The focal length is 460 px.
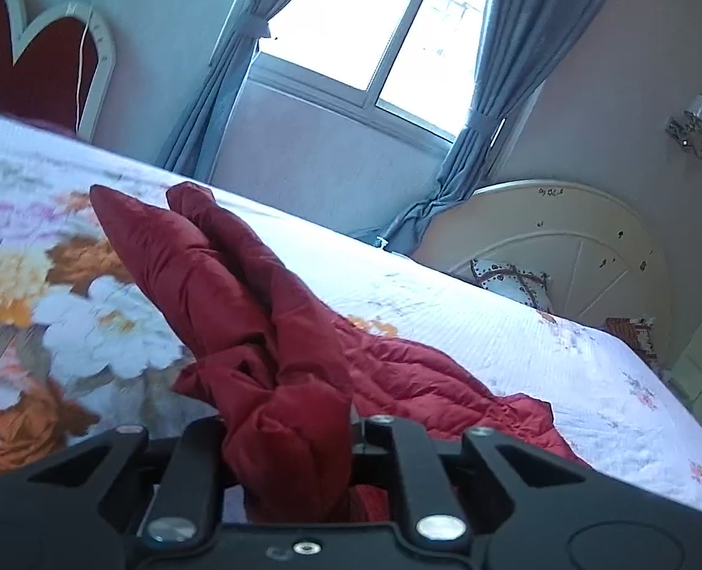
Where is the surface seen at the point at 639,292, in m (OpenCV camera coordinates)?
(1.444, 0.029, 1.950)

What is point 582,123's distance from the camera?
1589 mm

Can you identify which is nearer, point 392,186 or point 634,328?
point 392,186

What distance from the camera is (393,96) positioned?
1.515 m

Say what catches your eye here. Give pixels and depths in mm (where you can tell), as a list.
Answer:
- jacket (257, 316)
- round white board (564, 255): 1782 mm
- heart-shaped red headboard (0, 39): 982 mm

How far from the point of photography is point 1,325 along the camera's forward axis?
10.14 inches

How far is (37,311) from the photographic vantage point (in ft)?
0.950

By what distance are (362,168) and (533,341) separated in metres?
0.997

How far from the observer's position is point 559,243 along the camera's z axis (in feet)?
5.748

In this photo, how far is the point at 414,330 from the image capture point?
0.581 m

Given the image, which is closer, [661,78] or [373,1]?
[373,1]

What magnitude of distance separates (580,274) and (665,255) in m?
0.607

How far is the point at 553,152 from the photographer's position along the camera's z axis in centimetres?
163.9

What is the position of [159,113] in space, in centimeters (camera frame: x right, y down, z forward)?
(-60.3, -55.4, 129.3)

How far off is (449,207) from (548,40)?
0.748 m

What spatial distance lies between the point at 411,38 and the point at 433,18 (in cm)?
11.5

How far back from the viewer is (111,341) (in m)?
0.303

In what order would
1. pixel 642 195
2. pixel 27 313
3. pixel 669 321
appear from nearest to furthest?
pixel 27 313, pixel 642 195, pixel 669 321
